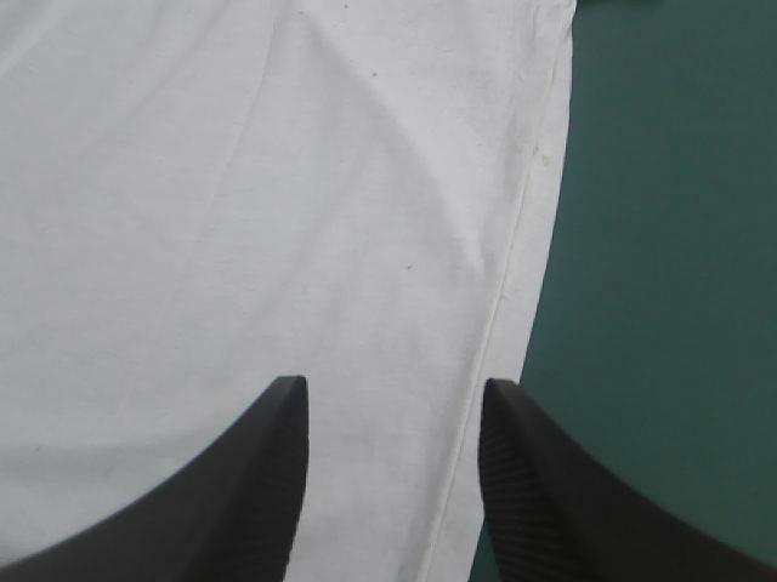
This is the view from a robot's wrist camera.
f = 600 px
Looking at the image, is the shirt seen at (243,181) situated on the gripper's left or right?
Pretty sure it's left.

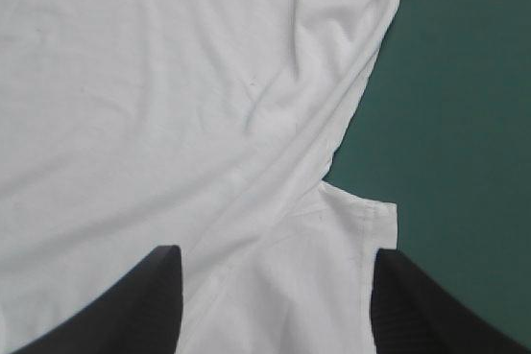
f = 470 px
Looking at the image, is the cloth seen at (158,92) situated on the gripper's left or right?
Pretty sure it's left.

